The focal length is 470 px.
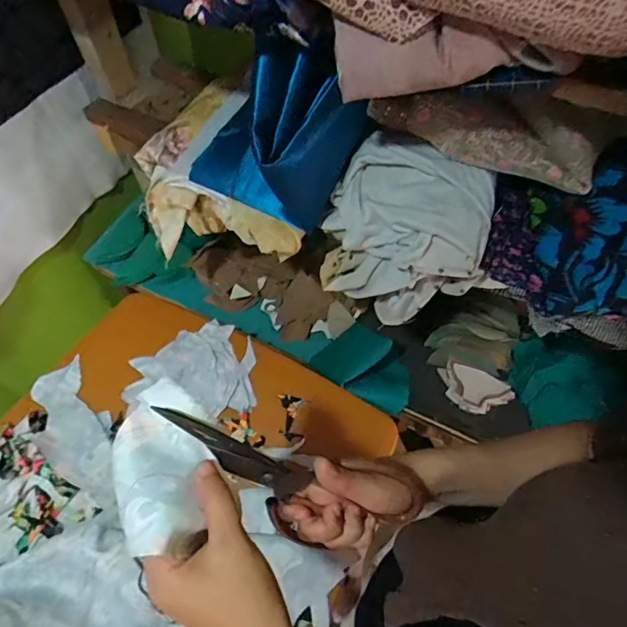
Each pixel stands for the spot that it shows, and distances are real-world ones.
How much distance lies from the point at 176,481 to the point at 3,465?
42.5 centimetres

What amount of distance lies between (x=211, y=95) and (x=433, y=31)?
36.6cm

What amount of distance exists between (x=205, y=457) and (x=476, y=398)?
0.51m

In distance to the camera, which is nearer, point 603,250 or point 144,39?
point 603,250

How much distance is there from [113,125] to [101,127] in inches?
1.17

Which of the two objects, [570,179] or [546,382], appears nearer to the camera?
[570,179]

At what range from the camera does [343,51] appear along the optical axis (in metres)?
0.39

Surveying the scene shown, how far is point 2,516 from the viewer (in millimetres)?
559

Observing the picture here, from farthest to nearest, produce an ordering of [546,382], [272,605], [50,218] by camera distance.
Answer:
[50,218]
[546,382]
[272,605]

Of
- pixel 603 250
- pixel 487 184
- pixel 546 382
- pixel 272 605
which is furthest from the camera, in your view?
pixel 546 382

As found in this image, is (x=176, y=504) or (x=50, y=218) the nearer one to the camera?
(x=176, y=504)

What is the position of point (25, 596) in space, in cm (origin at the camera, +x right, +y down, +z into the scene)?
(-31.3, 30.8, 50.8)

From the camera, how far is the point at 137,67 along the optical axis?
2.567 feet

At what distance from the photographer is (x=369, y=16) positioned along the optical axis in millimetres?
366

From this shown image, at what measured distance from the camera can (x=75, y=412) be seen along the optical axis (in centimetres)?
62.2

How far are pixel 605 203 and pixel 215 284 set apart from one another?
1.941 ft

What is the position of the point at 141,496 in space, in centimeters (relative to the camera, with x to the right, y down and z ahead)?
(-10.1, 10.7, 27.4)

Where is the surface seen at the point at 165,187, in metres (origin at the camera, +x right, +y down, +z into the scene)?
(-0.199, -0.168, 0.625)

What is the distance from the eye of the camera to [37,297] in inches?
35.56

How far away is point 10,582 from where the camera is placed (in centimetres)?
51.1

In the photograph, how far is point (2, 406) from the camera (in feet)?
2.99

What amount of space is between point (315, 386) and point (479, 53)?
0.43 metres

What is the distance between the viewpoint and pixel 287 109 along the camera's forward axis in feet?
1.60
